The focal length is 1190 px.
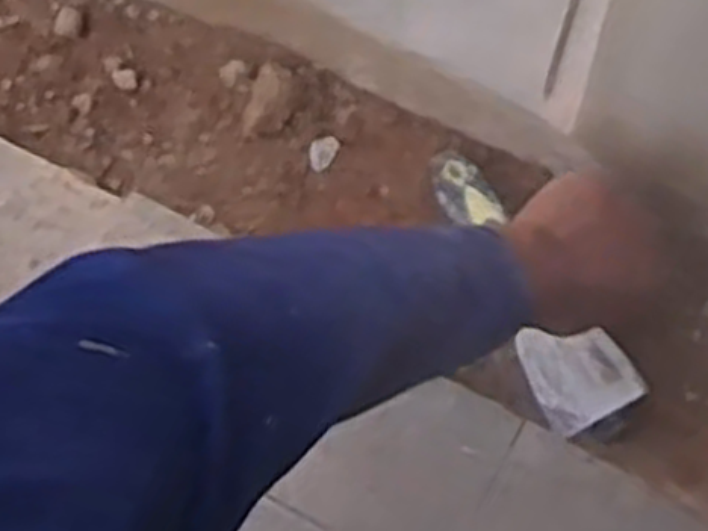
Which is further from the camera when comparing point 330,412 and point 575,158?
point 575,158

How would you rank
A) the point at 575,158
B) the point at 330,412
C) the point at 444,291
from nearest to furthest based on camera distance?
the point at 330,412, the point at 444,291, the point at 575,158

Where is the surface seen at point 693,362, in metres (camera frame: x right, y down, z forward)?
(0.205, 0.059, 0.707)

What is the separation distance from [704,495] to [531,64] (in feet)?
0.90

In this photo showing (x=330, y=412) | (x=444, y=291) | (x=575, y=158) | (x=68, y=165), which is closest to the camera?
(x=330, y=412)

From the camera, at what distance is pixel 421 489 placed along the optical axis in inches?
27.77

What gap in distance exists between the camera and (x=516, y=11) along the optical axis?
708 mm

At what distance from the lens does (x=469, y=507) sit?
2.262 feet

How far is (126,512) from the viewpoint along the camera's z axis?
297 millimetres

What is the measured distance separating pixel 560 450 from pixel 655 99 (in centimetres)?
21.4

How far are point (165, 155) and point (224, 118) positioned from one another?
47 mm

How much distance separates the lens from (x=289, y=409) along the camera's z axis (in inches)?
15.29

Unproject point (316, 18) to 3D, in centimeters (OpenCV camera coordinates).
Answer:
(-2.3, -15.5, 75.0)

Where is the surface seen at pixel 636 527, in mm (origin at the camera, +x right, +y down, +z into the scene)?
(161, 149, 672)

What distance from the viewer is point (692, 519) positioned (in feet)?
2.19

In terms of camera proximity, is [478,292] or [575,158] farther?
[575,158]

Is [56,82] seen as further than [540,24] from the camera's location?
Yes

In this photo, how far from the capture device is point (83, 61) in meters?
0.87

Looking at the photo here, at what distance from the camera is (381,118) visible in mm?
807

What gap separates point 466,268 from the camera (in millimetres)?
518

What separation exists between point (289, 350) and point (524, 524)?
34.4 centimetres

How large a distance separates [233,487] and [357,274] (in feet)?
0.34

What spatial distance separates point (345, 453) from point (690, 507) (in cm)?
20.7
